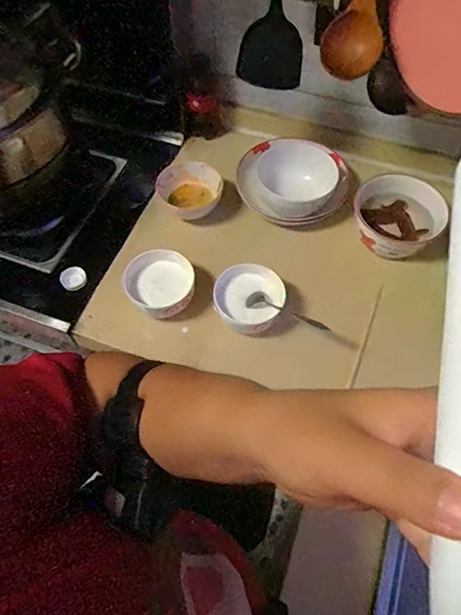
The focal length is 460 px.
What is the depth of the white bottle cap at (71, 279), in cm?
74.4
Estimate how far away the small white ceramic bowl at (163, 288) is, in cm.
71.1
